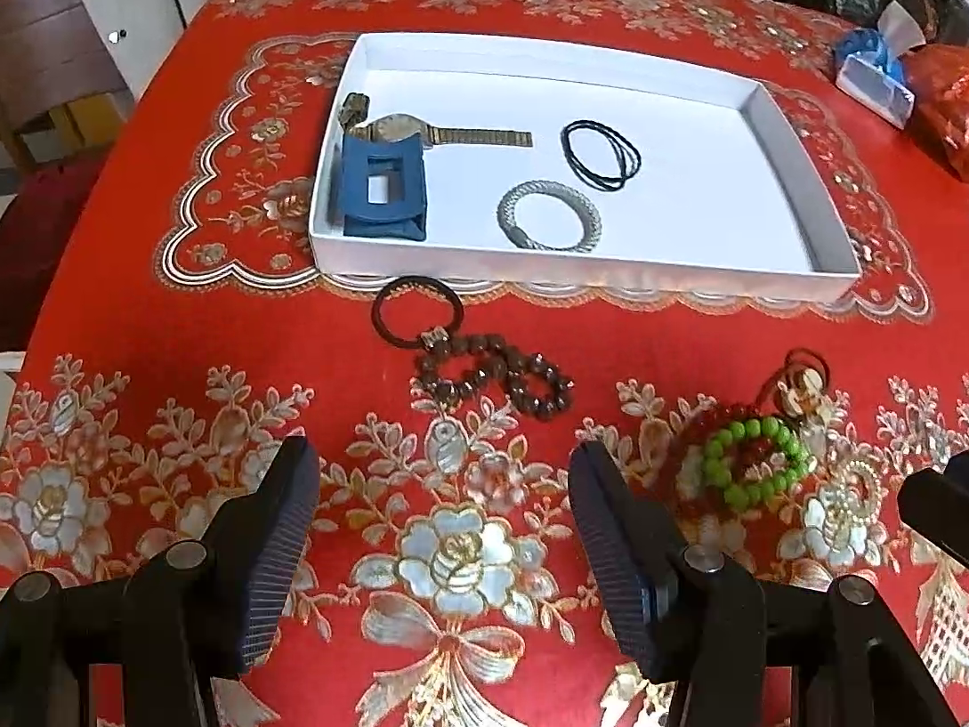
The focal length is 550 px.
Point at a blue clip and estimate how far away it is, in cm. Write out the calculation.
Location: (401, 215)
Opposite edges: (338, 187), (425, 187)
Apparent size = 425 - 338 = 87 px
True size ≈ 4.7 cm
Distance = focal length * true size / apparent size = 550 * 4.7 / 87 = 29.7 cm
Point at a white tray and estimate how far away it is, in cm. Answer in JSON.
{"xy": [727, 207], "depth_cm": 33.7}
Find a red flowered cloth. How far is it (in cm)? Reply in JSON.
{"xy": [446, 722], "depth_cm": 18.4}
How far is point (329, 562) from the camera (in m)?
0.218
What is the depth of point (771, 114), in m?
0.368
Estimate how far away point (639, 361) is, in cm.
27.5
